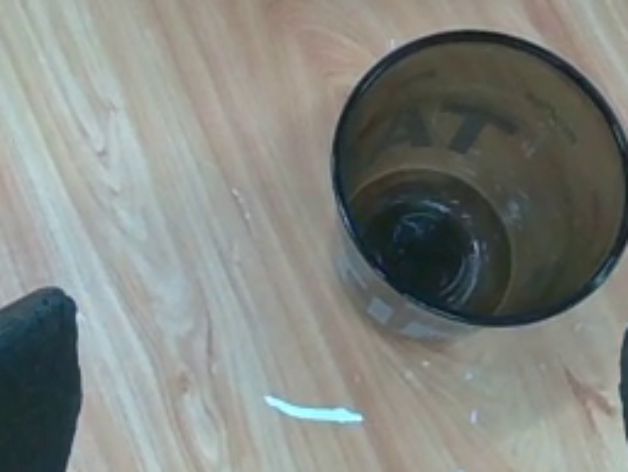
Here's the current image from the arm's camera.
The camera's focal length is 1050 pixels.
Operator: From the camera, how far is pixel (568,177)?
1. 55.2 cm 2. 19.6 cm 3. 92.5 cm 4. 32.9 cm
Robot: 4.
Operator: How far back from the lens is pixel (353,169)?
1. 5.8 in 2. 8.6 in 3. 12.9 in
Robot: 3.
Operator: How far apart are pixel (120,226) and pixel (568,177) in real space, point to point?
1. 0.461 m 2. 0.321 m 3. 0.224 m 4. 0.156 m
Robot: 4.
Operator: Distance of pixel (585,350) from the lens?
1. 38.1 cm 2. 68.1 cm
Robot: 1.
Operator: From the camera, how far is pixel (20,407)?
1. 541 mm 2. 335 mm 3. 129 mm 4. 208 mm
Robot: 3.
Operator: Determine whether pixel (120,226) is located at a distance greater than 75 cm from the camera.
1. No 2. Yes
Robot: 1.
